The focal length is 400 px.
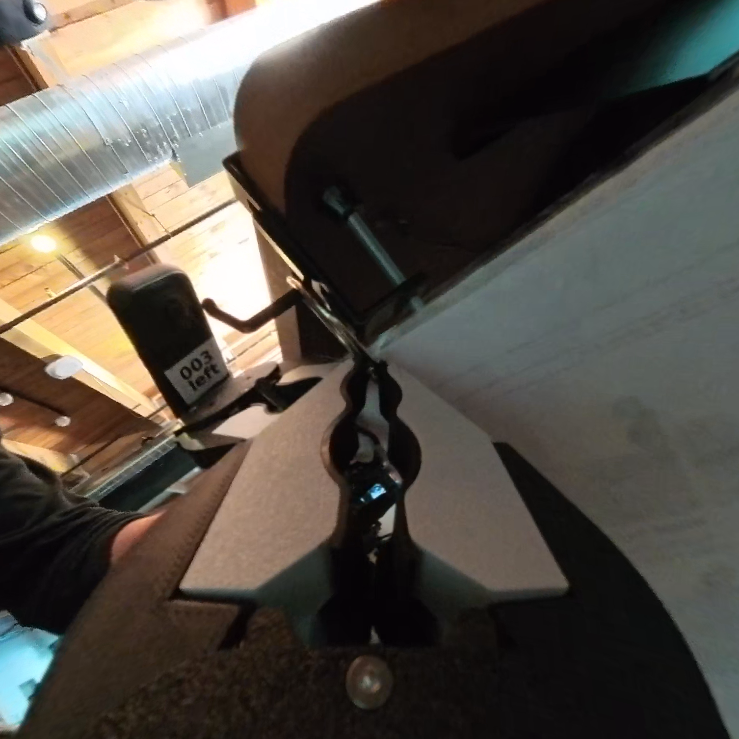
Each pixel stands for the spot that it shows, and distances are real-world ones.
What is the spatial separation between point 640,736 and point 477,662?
1.9 cm

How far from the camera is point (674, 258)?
0.357 ft

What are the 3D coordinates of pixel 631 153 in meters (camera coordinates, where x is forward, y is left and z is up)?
(0.346, -0.221, 0.177)

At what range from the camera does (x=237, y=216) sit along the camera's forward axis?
4.293 m

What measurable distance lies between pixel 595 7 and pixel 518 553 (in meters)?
0.266

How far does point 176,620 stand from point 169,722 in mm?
16

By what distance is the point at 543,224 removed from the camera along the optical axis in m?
0.120

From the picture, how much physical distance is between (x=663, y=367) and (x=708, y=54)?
24.9 cm

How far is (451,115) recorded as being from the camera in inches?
7.63

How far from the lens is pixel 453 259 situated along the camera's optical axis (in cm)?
32.4

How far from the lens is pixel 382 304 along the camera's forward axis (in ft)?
0.527

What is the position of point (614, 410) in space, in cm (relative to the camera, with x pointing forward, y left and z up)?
(12.5, -8.0, -1.4)

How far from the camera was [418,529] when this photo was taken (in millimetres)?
71

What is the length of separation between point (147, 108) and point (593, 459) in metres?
2.626

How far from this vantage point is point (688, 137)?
0.333 feet

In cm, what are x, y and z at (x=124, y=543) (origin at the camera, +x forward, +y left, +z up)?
(37.2, 23.5, -17.1)

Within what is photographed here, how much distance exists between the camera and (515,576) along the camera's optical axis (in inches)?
2.44
